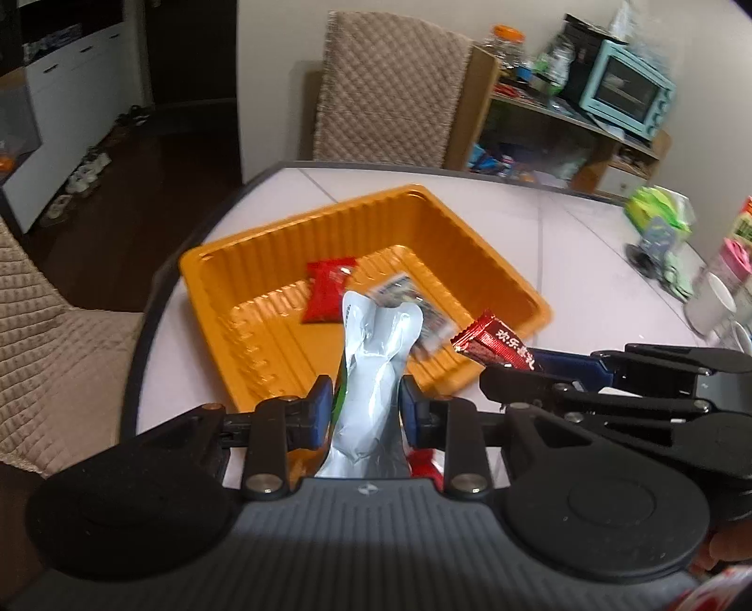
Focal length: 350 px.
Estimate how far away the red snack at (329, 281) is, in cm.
33.9
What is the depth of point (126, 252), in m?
1.29
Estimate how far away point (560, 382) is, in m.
0.13
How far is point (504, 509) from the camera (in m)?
0.05
